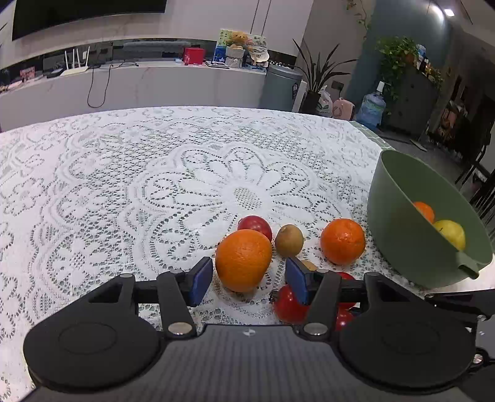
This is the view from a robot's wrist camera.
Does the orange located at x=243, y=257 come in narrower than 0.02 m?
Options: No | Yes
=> No
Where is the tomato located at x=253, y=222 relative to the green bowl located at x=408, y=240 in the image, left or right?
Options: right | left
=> left
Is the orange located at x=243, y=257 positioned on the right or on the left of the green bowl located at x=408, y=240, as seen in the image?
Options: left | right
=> left
